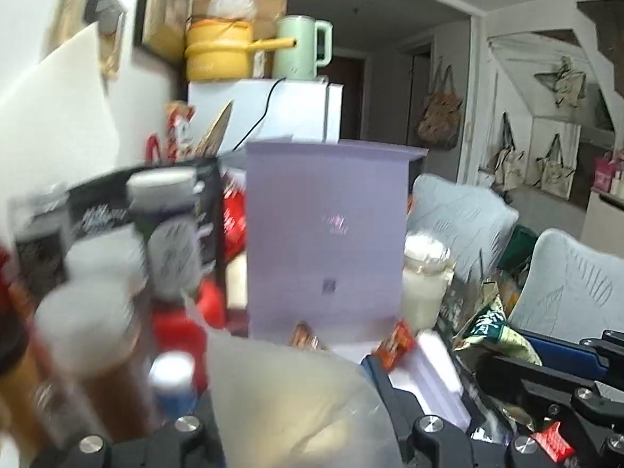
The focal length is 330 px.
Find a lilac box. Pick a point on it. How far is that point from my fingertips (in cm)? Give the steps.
Where the fingertips would meet: pixel (304, 362), depth: about 13.1 cm
Lilac box: pixel (326, 206), depth: about 42.0 cm
Ahead = object depth - fingertip depth = 42.0 - 13.1 = 28.9 cm
Right of the fingertips: about 2.8 cm
Down from the fingertips: about -12.7 cm
Distance = sqrt(ahead^2 + right^2 + down^2) = sqrt(28.9^2 + 2.8^2 + (-12.7)^2) = 31.7 cm
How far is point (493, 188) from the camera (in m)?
1.876
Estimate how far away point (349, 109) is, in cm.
365.5
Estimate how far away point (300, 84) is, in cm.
94.2
